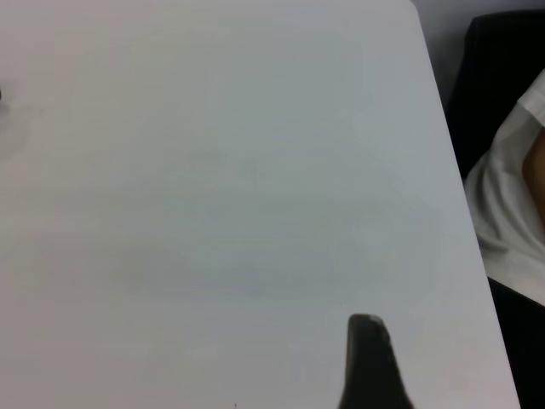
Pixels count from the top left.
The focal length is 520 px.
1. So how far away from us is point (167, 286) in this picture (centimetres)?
48.9 centimetres.
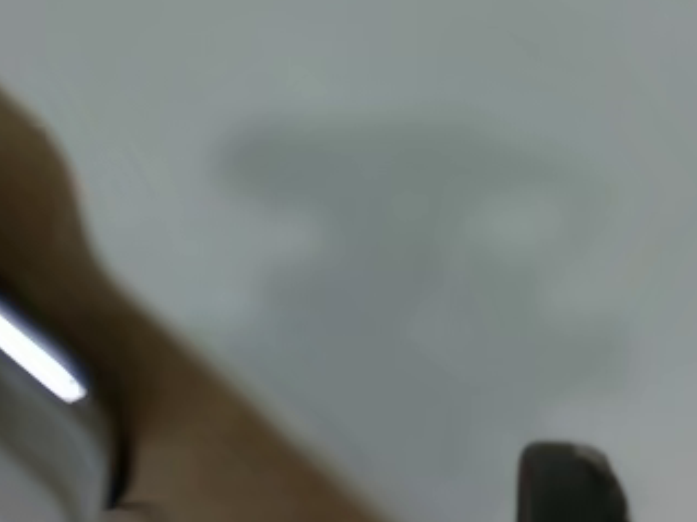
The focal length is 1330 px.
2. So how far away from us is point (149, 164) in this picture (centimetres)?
49.9 centimetres.
